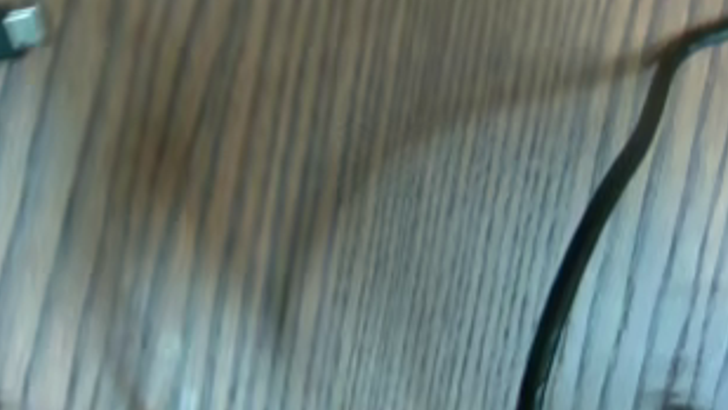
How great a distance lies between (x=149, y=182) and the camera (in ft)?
0.57

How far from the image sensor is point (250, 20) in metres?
0.17

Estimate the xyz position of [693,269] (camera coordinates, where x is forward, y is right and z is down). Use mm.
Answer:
(209, 88, 17)

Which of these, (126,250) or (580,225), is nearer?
(126,250)

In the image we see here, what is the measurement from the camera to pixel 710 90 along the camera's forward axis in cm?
20.0

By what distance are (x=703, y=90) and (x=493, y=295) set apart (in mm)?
76

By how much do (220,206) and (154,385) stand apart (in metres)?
0.05

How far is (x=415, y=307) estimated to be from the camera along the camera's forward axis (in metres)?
0.19

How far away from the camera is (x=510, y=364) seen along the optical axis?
20.2 cm

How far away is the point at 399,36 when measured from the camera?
18.0cm

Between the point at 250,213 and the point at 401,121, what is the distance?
0.138 ft

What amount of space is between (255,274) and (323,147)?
0.113 ft

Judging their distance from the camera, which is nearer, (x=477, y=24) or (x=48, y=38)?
(x=48, y=38)

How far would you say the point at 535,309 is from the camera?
0.658 ft

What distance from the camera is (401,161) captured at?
186 millimetres

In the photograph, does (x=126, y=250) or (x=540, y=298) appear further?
(x=540, y=298)

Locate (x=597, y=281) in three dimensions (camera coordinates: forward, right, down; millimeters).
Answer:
(203, 60, 20)

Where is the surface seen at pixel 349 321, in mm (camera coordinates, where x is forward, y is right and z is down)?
(190, -4, 29)

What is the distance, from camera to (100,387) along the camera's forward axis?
0.18 meters

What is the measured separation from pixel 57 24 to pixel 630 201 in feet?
0.48

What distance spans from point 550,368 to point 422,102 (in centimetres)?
7.8
